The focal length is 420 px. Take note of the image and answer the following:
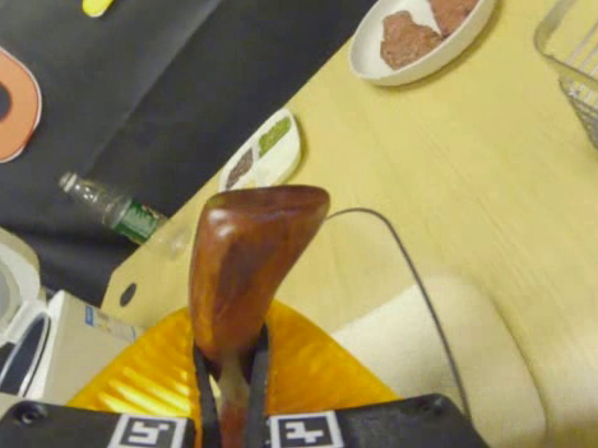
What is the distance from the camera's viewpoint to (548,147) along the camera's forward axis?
0.249 metres

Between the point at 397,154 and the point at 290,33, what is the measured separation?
0.415 m

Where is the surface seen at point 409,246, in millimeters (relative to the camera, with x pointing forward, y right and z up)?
(308, 85, -22)

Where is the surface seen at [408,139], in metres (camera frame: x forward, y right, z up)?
(0.384, 0.110, 0.089)

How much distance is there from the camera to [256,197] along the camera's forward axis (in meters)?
0.095

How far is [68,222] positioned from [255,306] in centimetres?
90.1

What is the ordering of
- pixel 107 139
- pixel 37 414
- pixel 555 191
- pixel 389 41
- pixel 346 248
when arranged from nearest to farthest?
1. pixel 37 414
2. pixel 555 191
3. pixel 346 248
4. pixel 389 41
5. pixel 107 139

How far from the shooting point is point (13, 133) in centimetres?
68.9

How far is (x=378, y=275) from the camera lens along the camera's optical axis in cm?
31.3

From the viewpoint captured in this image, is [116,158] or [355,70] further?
[116,158]

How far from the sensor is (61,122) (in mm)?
690

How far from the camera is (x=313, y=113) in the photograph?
1.853ft

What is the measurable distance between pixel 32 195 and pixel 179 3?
0.588 m

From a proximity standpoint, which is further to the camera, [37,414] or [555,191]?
[555,191]

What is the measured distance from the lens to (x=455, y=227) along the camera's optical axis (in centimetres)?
28.6

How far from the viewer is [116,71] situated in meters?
0.648

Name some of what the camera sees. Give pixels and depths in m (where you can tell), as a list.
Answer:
- clear rice container (471, 363)
- wooden spoon (241, 271): 0.096 m

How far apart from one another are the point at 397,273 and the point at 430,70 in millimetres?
231
